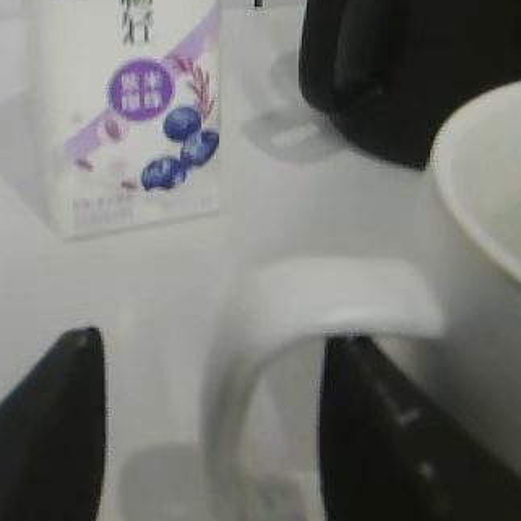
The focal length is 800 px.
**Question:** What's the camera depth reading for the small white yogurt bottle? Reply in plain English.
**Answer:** 9 inches, roughly.

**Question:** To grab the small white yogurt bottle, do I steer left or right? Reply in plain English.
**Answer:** Left, judging by the image.

